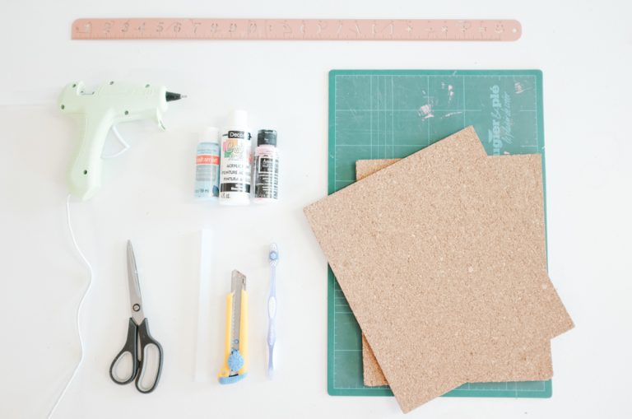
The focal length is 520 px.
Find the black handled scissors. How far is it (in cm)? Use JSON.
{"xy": [137, 339], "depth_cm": 69.1}
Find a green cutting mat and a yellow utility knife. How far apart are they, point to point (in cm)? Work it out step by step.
Green cutting mat: pixel (401, 134), depth ≈ 72.7 cm
Yellow utility knife: pixel (235, 332), depth ≈ 68.7 cm
Offset across the image ≈ 35.1 cm
Depth offset = 72.7 − 68.7 = 4.0 cm
Distance = √(offset across the image² + depth offset²) = √(35.1² + 4.0²) = 35.3 cm
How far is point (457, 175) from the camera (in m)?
0.700
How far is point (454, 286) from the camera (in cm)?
68.3
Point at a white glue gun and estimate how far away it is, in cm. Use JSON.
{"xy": [104, 119], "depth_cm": 71.1}
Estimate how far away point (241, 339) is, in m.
0.680
